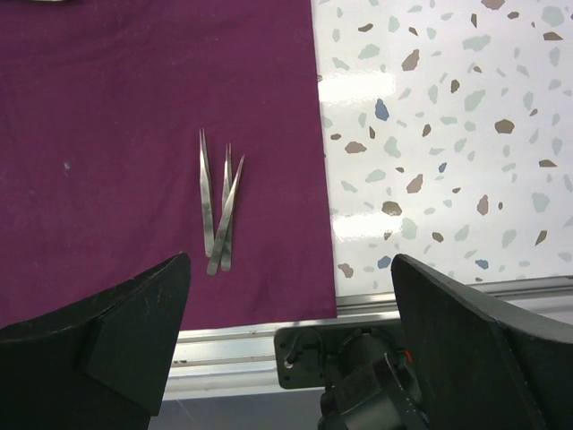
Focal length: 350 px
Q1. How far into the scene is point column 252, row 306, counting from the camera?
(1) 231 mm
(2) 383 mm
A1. 2

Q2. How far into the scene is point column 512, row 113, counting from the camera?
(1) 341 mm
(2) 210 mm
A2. 1

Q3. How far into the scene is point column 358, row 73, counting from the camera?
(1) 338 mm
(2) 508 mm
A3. 1

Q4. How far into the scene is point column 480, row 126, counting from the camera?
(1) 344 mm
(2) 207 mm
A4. 1

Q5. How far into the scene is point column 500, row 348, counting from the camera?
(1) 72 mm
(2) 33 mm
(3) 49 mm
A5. 1

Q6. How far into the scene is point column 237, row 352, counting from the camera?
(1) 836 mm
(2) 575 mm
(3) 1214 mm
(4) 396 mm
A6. 4

